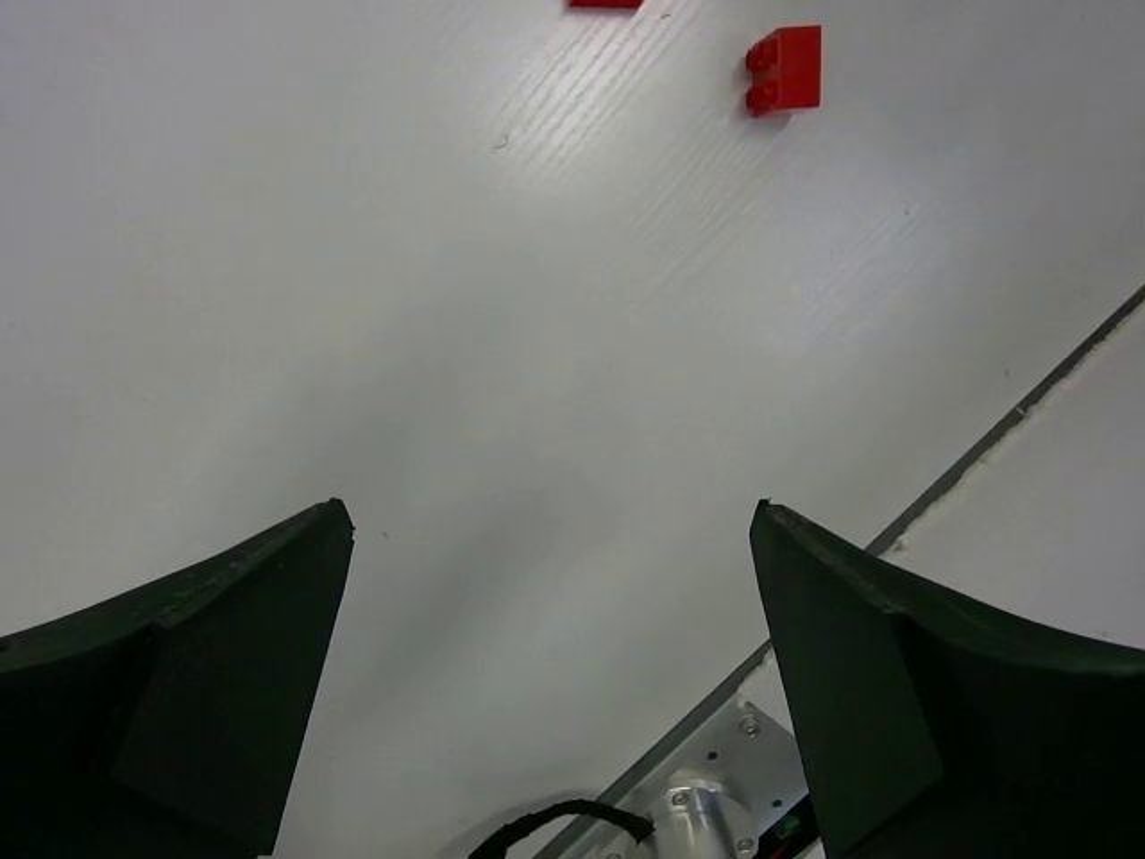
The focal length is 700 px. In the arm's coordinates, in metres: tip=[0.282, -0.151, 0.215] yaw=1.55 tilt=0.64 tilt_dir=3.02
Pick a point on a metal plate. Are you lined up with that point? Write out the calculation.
Metal plate: at (766, 763)
Where the gripper would land if lowered straight down: (533, 373)
Offset right in the picture ≈ 0.131 m
Offset up in the picture ≈ -0.235 m
Picture right, in the arm's axes = (cos(yaw), sin(yaw)) = (cos(1.55), sin(1.55)) = (0.021, 1.000)
Picture up, in the arm's axes = (-sin(yaw), cos(yaw)) = (-1.000, 0.021)
Move = offset right · picture right + offset up · picture up = 0.131 · (0.021, 1.000) + (-0.235) · (-1.000, 0.021) = (0.238, 0.126) m
Target = tip + move = (0.282, -0.151) + (0.238, 0.126) = (0.520, -0.025) m
Distance to move = √(0.238² + 0.126²) = 0.269 m
Lined up (within 0.02 m)? 0.269 ≥ 0.02, so no
